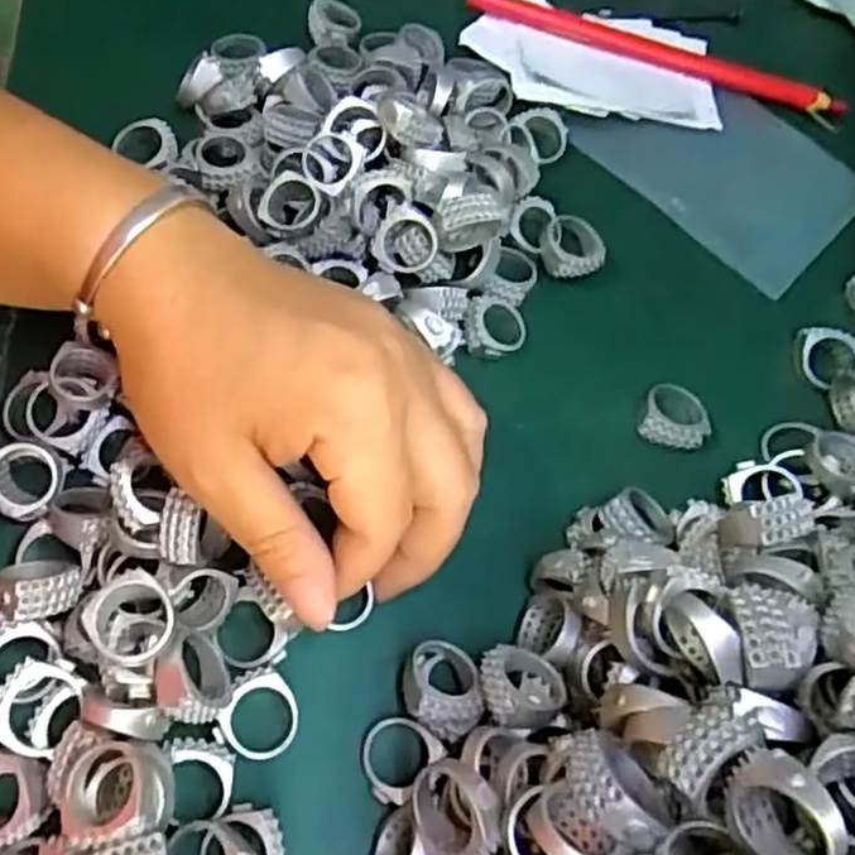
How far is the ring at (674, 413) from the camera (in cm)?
30.6
